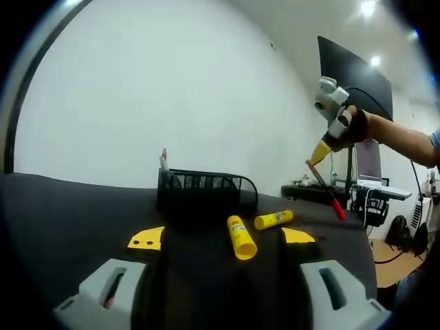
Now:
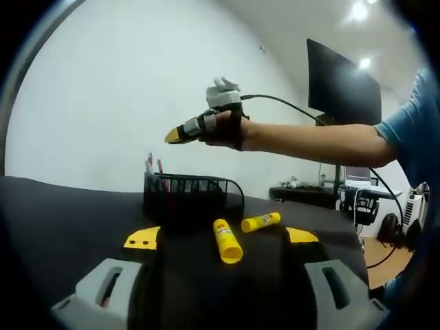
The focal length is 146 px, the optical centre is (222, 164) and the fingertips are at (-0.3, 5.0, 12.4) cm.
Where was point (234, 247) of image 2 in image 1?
[248, 244]
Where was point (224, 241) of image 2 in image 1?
[238, 237]
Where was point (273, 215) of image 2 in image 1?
[286, 213]
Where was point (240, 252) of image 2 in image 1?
[255, 248]
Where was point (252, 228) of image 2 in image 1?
[266, 225]
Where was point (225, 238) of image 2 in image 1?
[239, 235]
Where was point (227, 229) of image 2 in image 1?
[241, 226]
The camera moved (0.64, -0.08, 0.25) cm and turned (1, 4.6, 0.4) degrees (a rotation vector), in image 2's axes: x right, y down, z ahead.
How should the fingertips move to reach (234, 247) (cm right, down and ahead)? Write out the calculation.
In image 1: (248, 244)
Lens distortion: too large to triangulate
Depth by eye ≈ 16.6 cm
Right of the camera ≈ 1.5 cm
Down from the camera ≈ 10.8 cm
From the fingertips = (right, down, depth) - fingertips = (1.5, 10.8, 16.6) - (-0.3, 5.0, 12.4) = (1.8, 5.8, 4.2) cm
Between the fingers? no
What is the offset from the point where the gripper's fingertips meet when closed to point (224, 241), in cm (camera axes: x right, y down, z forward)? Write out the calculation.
In image 1: (238, 237)
Lens distortion: small
Corrected for the turn = (238, 237) rotated by (-1, -4.6, -0.4) degrees = (227, 240)
Disparity in x = 227 - 224 = 3 px, too small to triangulate
Depth by eye ≈ 18.4 cm
Right of the camera ≈ 0.2 cm
Down from the camera ≈ 10.8 cm
From the fingertips = (right, down, depth) - fingertips = (0.2, 10.8, 18.4) - (-0.3, 5.0, 12.4) = (0.5, 5.8, 6.0) cm
Between the fingers? no
